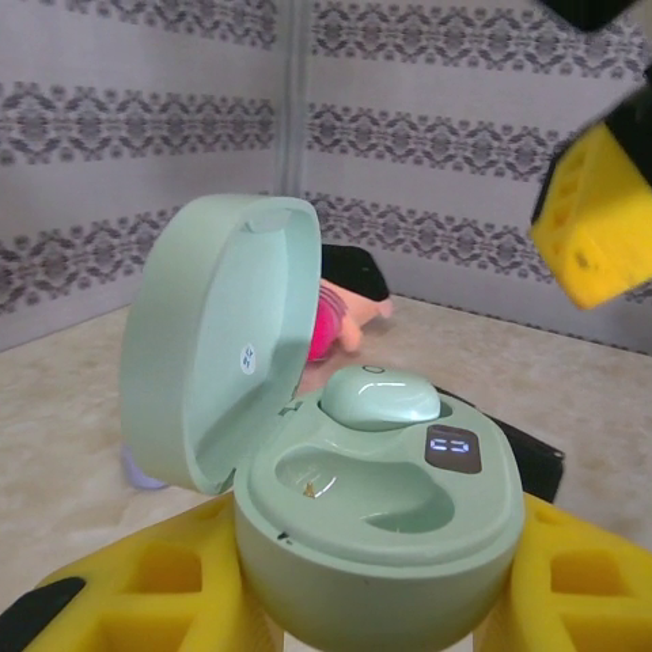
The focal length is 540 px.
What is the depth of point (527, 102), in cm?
68.7
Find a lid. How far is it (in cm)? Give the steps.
Position in the image: (220, 325)
Endpoints: (180, 485), (252, 197)
Size in the image = √((252 - 180)² + (485 - 197)²) = 297 px
Physical size ≈ 3.8 cm
Depth = focal length × physical size / size in the image = 540 × 3.8 / 297 = 6.9 cm
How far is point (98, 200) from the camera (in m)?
0.566
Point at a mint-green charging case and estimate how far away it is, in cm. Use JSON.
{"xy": [391, 560], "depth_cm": 5.7}
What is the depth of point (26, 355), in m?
0.501
